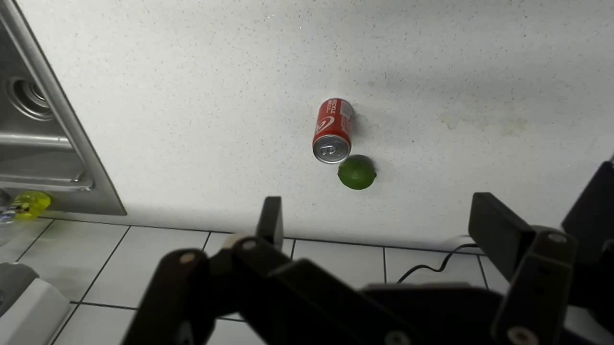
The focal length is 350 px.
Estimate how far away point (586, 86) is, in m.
0.501
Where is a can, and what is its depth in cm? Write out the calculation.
Position in the image: (331, 143)
Edges: (315, 129), (349, 132)
Size in pixels = √((349 - 315)² + (132 - 129)²) = 34 px
Physical size ≈ 4.9 cm
Depth = focal length · physical size / size in pixels = 350 · 4.9 / 34 = 50.4 cm
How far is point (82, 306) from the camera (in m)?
0.697
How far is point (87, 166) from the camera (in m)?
0.742
